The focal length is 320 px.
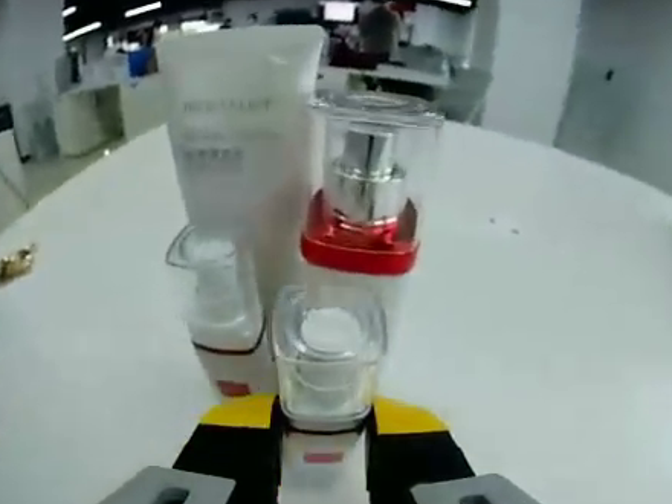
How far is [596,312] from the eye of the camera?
25.2 cm

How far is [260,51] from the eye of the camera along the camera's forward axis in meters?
0.084

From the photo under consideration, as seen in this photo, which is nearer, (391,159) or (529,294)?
(391,159)

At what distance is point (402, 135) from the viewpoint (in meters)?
0.084

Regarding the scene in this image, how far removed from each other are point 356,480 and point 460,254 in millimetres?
240

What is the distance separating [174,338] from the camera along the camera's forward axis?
0.681 feet

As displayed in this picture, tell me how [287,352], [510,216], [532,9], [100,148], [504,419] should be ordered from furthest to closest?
[100,148]
[532,9]
[510,216]
[504,419]
[287,352]

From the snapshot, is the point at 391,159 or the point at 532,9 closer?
the point at 391,159

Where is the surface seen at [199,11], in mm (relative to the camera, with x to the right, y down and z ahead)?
(-1907, -3403, 3324)

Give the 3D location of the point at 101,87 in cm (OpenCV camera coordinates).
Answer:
(-211.1, -148.8, 206.9)

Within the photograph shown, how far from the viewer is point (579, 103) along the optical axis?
215.5cm

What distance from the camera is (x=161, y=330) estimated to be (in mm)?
211

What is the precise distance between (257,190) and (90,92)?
11.439ft

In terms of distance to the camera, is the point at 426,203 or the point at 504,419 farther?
the point at 426,203

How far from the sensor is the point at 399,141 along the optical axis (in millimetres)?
84

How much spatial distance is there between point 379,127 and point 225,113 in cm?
4.9

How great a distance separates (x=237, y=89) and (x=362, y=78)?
7.763 feet

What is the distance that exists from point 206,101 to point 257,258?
2.36 inches

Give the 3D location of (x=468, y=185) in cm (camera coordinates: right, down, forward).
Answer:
(20.3, -10.2, 46.2)

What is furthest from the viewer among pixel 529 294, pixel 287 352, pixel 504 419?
pixel 529 294

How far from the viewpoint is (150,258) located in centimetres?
27.5

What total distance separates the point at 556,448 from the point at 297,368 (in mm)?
201

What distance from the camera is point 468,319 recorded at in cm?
24.3
